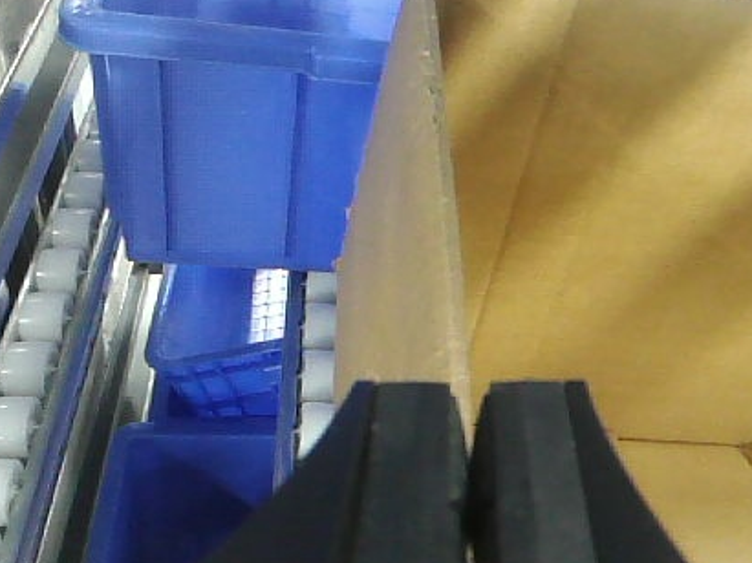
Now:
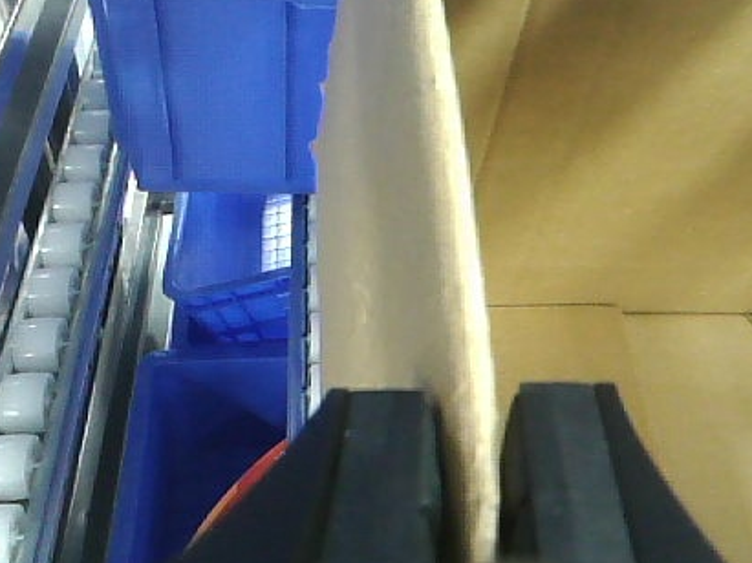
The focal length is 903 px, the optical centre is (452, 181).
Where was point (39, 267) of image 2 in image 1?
[15, 338]
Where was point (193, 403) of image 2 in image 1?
[167, 479]
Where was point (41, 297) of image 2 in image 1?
[14, 371]
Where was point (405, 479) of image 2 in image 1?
on the gripper
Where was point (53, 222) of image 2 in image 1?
[35, 290]
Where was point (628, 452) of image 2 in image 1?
on the gripper
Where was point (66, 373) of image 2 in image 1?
[35, 459]
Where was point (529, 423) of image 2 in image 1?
on the gripper
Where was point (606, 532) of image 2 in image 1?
on the gripper
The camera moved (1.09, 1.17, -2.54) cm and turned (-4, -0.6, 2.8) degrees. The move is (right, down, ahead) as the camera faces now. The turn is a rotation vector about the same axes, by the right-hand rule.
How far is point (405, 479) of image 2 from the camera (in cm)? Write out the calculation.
In image 1: it moves with the camera, so can't triangulate
Depth by eye ≈ 9.0 cm
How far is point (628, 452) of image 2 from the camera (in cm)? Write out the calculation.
In image 1: it moves with the camera, so can't triangulate
Depth by eye ≈ 9.5 cm
